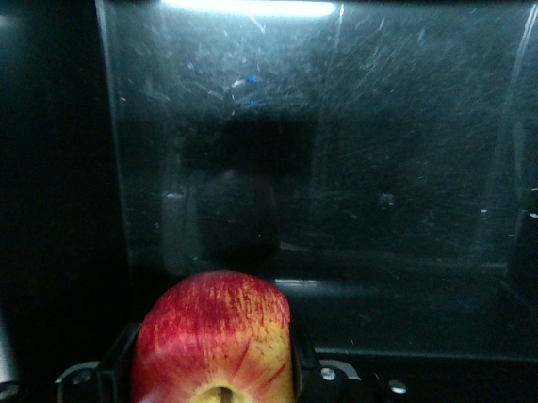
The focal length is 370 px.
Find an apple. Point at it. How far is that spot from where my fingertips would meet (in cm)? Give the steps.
Where the fingertips would meet: at (216, 339), depth ≈ 16.4 cm
Apple: at (212, 362), depth ≈ 12.9 cm
Ahead = object depth - fingertip depth = 12.9 - 16.4 = -3.5 cm
Right of the fingertips ≈ 0.1 cm
Down from the fingertips ≈ -0.5 cm
Straight-line distance = √(ahead² + right² + down²) = √((-3.5)² + 0.1² + (-0.5)²) = 3.5 cm
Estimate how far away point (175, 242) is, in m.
0.22
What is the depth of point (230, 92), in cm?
18.5
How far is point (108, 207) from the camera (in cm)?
19.6
